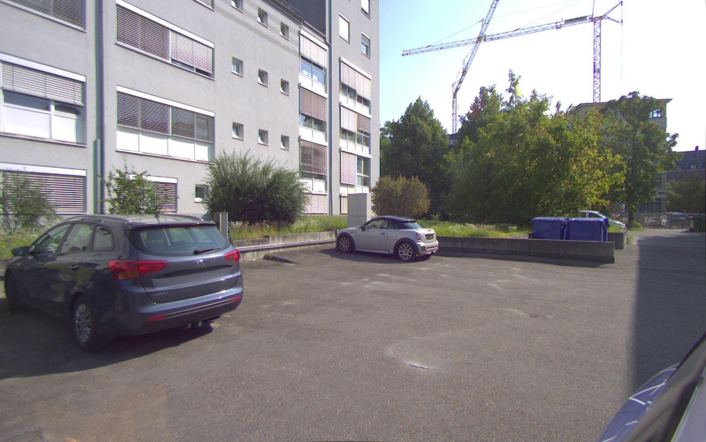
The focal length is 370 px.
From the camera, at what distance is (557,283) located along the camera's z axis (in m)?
7.73

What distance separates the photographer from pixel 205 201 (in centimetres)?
1370

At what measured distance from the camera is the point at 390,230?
11.9 metres

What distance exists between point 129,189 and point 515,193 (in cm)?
1859

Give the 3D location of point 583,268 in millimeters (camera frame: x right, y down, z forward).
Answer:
(6199, 1305, 9613)

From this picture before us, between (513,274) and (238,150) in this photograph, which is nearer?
(513,274)

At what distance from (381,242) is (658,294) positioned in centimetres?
717

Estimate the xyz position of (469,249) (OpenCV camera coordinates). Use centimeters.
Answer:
(427, 112, 1283)

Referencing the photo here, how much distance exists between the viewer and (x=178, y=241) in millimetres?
4240

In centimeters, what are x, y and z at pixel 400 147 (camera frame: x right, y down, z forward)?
(547, -694, 3801)

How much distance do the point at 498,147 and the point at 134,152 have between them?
18350 millimetres

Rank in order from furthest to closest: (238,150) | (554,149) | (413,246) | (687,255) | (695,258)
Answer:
(554,149) → (238,150) → (687,255) → (695,258) → (413,246)

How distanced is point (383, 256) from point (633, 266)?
6.83 m

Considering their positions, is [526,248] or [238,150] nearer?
[526,248]

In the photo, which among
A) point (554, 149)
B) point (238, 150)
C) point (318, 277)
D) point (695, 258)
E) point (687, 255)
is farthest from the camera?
point (554, 149)

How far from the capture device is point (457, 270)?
9572 millimetres

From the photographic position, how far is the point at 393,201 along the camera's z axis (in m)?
23.3

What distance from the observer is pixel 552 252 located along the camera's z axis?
36.7ft

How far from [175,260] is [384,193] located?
2075cm

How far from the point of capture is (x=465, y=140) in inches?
908

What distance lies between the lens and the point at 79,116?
40.7ft

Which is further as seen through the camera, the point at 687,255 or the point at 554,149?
the point at 554,149

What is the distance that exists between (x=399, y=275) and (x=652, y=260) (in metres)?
8.56
